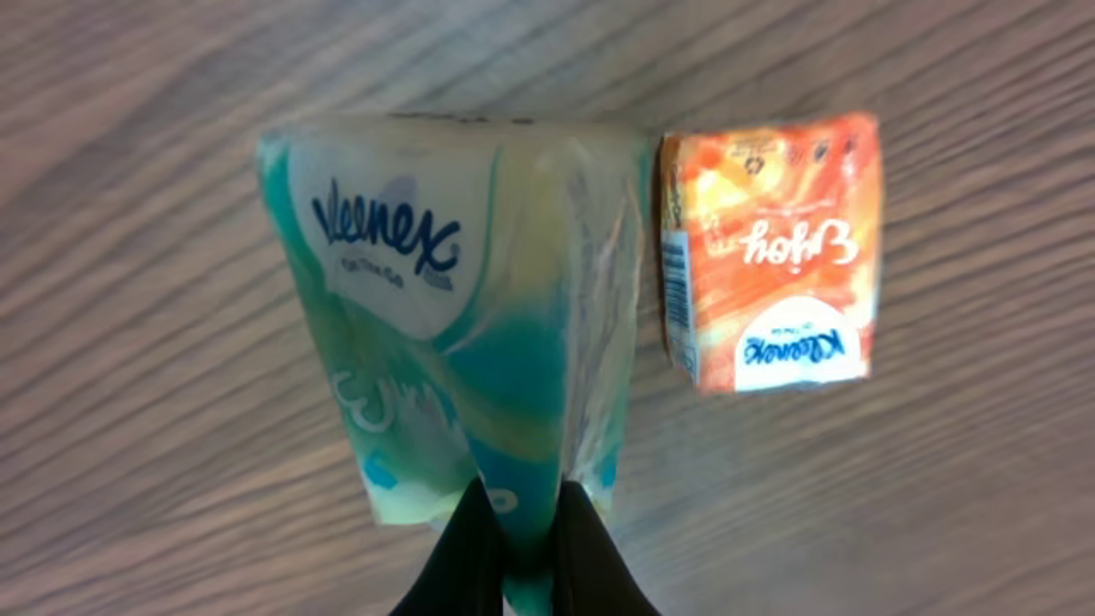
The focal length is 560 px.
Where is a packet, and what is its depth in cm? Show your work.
Location: (774, 189)
Edge pixels: (766, 129), (782, 385)
Size in the image = √((782 - 766)² + (385 - 129)²) = 256 px
Actual size ≈ 7.1 cm
Depth = focal length × actual size / size in the image = 560 × 7.1 / 256 = 15.5 cm
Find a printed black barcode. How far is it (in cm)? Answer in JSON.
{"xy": [674, 238], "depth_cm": 14.9}
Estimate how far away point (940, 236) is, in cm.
17.6
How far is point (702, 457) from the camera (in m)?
0.195
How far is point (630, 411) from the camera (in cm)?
18.7
